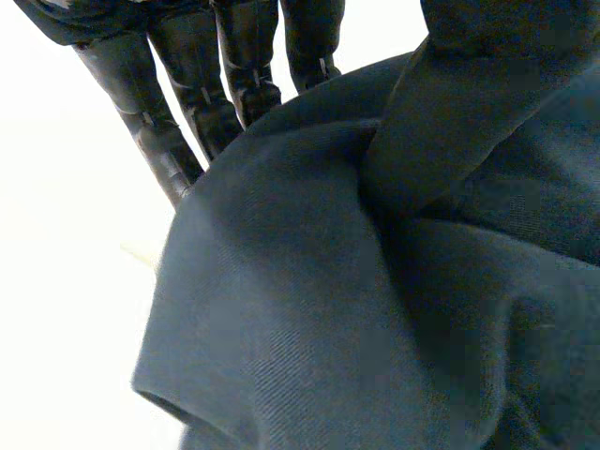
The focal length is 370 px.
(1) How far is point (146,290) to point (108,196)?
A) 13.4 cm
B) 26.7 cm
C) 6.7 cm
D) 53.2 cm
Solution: A)
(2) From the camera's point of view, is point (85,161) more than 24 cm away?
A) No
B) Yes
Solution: B)
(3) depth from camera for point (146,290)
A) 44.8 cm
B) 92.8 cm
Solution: A)
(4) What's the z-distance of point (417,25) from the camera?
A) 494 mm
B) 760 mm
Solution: A)
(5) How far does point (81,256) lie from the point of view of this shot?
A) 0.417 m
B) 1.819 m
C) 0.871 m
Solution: A)
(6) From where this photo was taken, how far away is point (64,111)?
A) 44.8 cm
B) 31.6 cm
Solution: A)
